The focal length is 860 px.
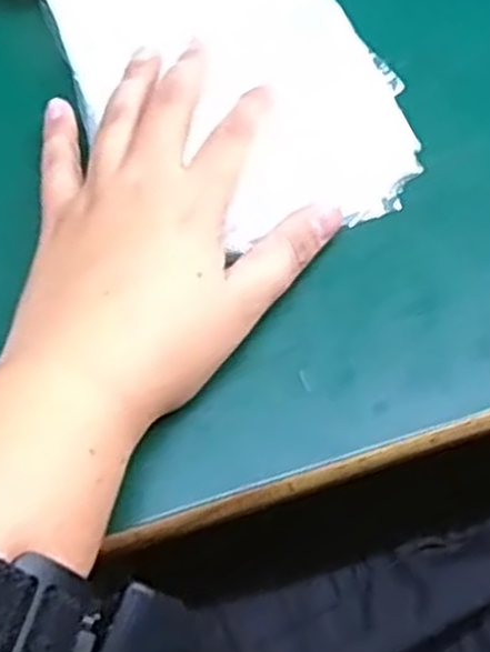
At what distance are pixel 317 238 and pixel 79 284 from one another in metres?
0.093

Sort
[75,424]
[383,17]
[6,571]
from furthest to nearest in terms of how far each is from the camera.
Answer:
[383,17] > [75,424] > [6,571]

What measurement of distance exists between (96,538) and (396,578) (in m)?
0.164

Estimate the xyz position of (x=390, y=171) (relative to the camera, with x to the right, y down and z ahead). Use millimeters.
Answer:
(61, -65, 354)

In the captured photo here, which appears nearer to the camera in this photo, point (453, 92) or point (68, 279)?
point (68, 279)

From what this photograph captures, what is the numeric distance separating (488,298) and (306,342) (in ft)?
0.249

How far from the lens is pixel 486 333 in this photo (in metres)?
0.334

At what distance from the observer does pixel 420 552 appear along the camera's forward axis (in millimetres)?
395

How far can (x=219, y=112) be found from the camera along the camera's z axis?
0.338 metres

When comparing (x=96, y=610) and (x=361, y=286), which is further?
(x=361, y=286)

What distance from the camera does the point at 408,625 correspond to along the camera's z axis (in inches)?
14.70

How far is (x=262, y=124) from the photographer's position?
33.8 cm

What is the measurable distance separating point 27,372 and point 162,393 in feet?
0.146

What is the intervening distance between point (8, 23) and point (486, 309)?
25.4 centimetres

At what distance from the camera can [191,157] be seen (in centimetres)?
32.2

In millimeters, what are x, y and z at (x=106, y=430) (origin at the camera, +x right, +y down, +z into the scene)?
(-43, 32, 280)

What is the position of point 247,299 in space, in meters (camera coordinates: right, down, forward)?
(0.001, -0.010, 0.314)

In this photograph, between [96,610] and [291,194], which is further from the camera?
[291,194]

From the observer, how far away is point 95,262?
0.301 meters

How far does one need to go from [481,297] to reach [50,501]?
0.591ft

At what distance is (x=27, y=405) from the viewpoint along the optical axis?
277 millimetres

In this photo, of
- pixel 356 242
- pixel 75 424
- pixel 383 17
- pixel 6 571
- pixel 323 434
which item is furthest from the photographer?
pixel 383 17

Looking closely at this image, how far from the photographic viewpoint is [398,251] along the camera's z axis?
34.9 centimetres
